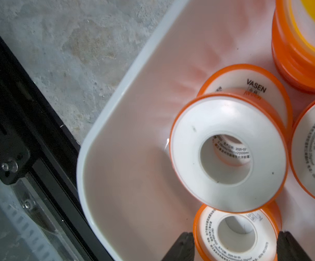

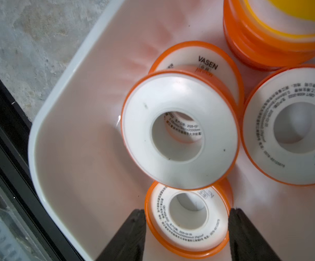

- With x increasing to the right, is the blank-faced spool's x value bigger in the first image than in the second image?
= yes
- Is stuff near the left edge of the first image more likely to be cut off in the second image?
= yes
